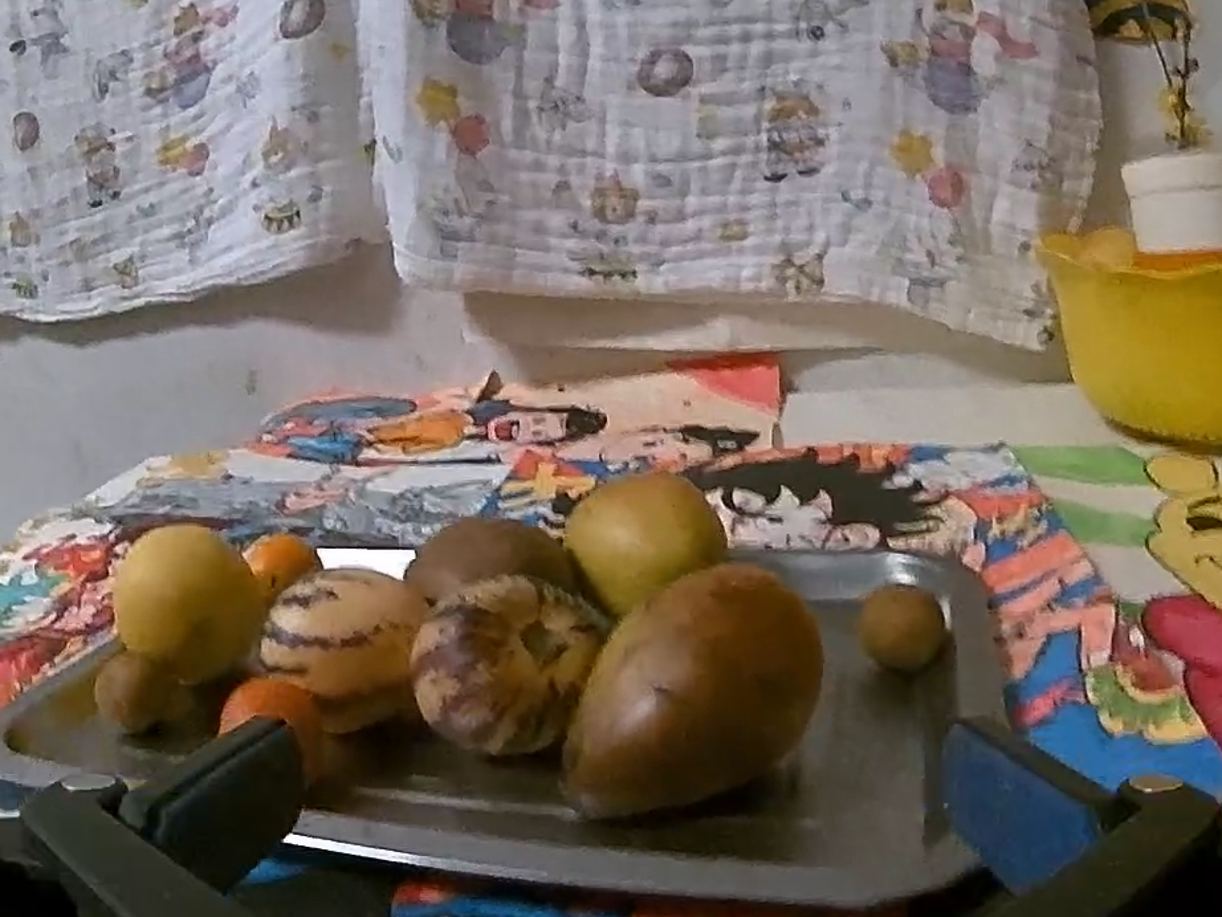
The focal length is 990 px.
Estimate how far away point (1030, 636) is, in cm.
28.4
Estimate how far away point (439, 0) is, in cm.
57.6
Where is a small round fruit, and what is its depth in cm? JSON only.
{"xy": [901, 628], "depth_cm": 28.9}
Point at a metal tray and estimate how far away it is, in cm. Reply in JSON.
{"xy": [843, 826], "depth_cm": 22.0}
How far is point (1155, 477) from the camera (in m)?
0.438
